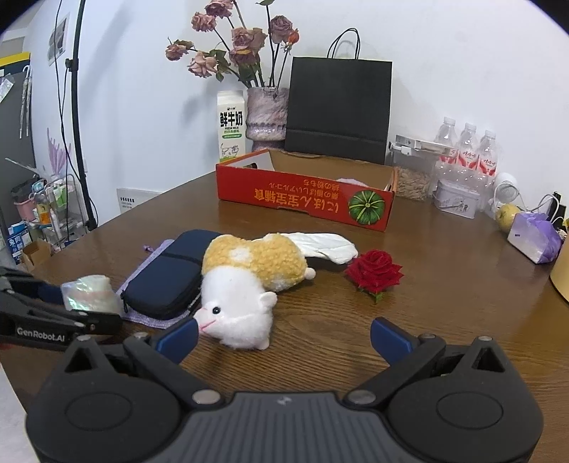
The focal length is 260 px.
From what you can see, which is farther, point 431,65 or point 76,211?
point 76,211

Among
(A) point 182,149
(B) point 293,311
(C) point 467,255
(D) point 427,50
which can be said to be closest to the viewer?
(B) point 293,311

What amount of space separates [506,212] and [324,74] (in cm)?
51.9

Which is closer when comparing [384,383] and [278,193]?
[384,383]

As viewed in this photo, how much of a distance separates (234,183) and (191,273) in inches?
10.39

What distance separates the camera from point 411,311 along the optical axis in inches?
9.76

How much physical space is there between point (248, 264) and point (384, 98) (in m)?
0.49

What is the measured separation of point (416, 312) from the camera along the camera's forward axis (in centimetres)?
24.7

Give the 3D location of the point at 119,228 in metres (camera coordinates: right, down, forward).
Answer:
(-0.287, -0.050, 0.391)

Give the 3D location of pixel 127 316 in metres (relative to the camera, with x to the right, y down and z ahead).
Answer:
(-0.153, 0.057, 0.219)

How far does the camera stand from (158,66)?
727 millimetres

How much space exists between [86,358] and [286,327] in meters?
0.18

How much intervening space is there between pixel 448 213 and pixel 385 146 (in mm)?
209

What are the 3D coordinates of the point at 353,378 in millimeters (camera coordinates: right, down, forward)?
(52, 93, 183)

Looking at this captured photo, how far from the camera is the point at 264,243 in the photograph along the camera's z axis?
0.811 ft

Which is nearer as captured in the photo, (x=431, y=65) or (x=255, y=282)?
(x=255, y=282)

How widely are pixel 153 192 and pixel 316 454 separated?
3.890ft

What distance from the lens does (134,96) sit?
32.50 inches

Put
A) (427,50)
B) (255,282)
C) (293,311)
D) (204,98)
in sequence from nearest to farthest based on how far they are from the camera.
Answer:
(255,282)
(293,311)
(427,50)
(204,98)

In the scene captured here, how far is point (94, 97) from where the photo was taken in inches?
35.57

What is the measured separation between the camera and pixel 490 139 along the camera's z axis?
0.47 m

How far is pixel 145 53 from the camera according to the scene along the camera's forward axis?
0.71 m

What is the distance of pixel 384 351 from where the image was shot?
0.11m
